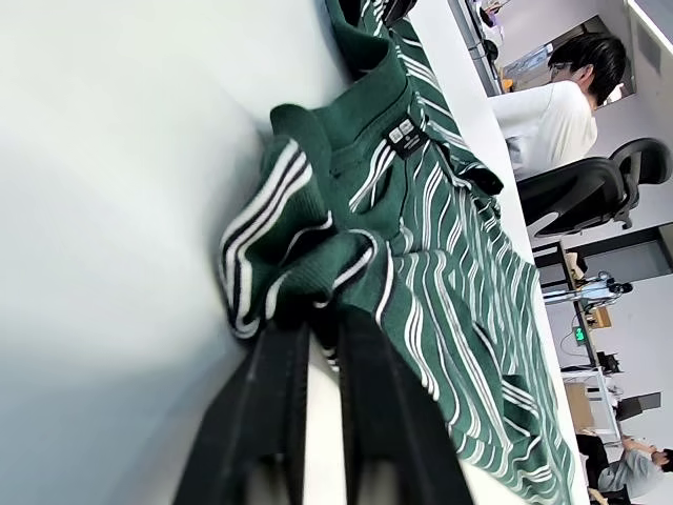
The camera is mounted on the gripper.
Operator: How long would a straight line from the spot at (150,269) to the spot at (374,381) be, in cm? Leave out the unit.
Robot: 6.0
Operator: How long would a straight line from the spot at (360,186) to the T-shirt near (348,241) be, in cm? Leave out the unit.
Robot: 6.4
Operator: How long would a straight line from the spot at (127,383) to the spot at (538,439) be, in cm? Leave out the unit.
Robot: 29.0
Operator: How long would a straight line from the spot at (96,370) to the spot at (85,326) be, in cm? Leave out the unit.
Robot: 1.0
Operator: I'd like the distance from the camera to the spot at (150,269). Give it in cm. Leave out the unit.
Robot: 7.9
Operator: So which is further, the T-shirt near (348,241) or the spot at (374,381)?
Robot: T-shirt near (348,241)
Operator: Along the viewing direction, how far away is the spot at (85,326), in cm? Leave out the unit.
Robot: 6.8
